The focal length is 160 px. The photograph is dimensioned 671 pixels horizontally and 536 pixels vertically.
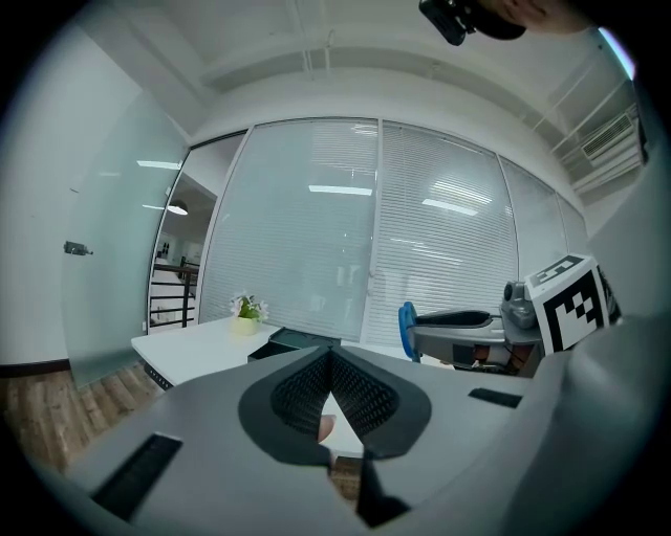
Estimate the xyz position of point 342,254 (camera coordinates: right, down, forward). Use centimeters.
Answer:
(3.8, -7.6, 89.5)

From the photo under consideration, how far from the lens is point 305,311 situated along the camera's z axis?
0.878 metres

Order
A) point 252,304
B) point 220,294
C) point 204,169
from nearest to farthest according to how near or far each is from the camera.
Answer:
1. point 252,304
2. point 220,294
3. point 204,169

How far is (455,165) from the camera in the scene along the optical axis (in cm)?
91.2

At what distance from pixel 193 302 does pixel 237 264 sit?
7.651ft

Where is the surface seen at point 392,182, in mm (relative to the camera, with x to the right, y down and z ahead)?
(373, -562, 928)

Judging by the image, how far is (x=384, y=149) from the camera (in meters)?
0.967

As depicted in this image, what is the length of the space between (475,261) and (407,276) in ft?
1.645

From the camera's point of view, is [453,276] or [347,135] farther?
[347,135]

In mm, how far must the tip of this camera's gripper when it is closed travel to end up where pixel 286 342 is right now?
507

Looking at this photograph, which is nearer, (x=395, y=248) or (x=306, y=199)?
(x=395, y=248)

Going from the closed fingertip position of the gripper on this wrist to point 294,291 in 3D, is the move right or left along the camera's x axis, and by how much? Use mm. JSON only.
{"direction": "left", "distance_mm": 249}

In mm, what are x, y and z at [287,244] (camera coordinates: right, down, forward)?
(-291, -145, 934)

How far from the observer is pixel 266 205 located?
38.66 inches

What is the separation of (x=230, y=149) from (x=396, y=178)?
72.01 inches

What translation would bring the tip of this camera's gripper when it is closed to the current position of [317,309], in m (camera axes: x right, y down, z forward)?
(-0.112, 0.180, 0.764)

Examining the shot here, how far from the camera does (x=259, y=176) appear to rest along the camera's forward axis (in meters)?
1.022

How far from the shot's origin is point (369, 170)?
0.948 meters

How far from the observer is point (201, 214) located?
2.804m

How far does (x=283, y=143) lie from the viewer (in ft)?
3.428

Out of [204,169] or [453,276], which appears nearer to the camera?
[453,276]

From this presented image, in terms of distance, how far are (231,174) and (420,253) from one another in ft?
5.041

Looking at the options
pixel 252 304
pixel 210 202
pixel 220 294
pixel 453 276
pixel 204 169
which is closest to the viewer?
pixel 252 304

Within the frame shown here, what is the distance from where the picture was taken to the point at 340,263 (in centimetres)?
89.1

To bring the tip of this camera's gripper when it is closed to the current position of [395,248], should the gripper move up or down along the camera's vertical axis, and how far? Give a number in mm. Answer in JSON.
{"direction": "up", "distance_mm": 167}

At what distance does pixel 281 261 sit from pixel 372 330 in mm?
665

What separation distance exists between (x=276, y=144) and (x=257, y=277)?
1075 mm
